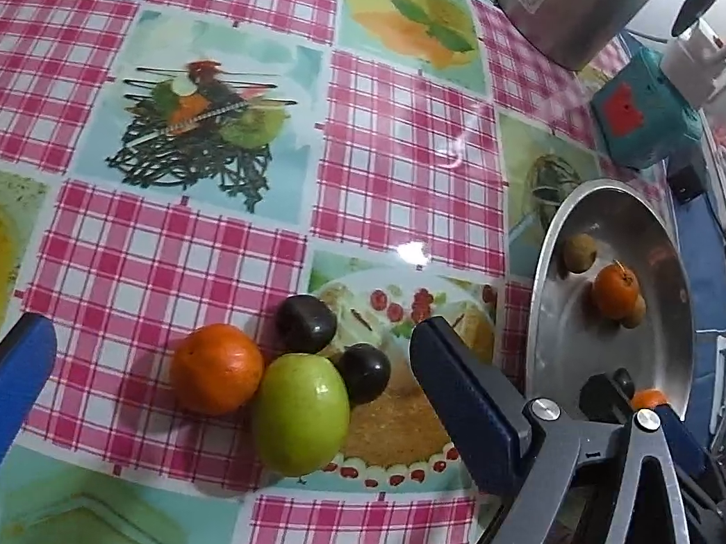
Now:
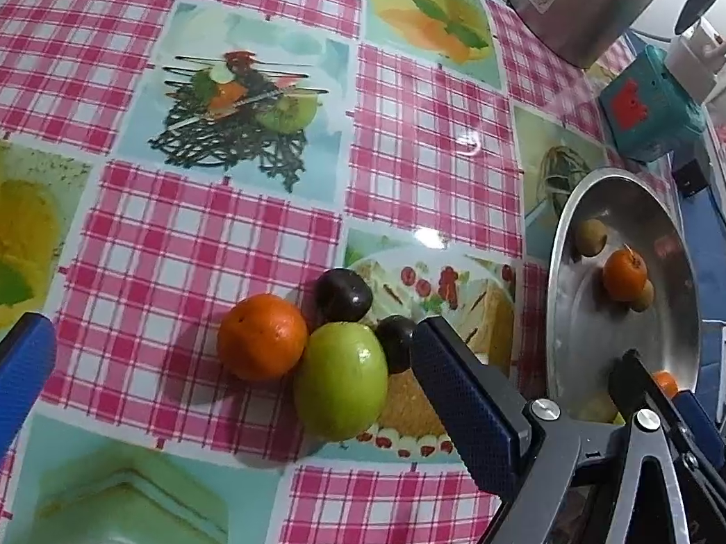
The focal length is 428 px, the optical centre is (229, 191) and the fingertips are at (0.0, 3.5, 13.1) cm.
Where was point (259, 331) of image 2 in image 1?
[208, 366]
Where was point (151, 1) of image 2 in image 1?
[115, 10]
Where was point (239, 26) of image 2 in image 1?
[205, 33]
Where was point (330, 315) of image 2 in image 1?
[290, 344]
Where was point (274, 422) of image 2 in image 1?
[233, 452]
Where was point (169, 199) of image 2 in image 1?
[125, 221]
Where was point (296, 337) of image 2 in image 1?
[249, 371]
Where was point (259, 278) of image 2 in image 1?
[217, 304]
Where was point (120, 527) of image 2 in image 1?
out of view
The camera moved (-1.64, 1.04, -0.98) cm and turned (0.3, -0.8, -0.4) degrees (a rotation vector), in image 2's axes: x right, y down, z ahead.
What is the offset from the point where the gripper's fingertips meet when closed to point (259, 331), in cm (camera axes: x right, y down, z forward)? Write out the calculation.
Match in image 1: (208, 366)
Lens distortion: small
Without the rotation = (208, 366) rotated by (-0.3, 0.8, 0.4) degrees = (213, 368)
Shift in x = 213 - 259 = -46 px
Pixels from centre = 213 - 229 = -16 px
Depth = (focal length · move right - pixels from centre · move ahead) / shift = (428 · (-1.64) - (-16) · (-0.98)) / (-46) = (-701.92 - 15.68) / (-46) = -717.6 / (-46) = 15.6 cm
Right of the camera ≈ 1.1 cm
Down from the camera ≈ 5.3 cm
Offset = (right, down, depth) - fingertips = (1.1, 5.3, 15.6) - (0.0, 3.5, 13.1) = (1.1, 1.8, 2.5) cm
Would closing now pinch that exact spot? no
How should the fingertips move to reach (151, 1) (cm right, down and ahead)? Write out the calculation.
Match in image 1: (115, 10)
Lens distortion: too large to triangulate
Depth by eye ≈ 25.1 cm
Right of the camera ≈ -5.0 cm
Down from the camera ≈ -12.1 cm
Offset = (right, down, depth) - fingertips = (-5.0, -12.1, 25.1) - (0.0, 3.5, 13.1) = (-5.0, -15.6, 12.0) cm
Would closing now pinch that exact spot? no
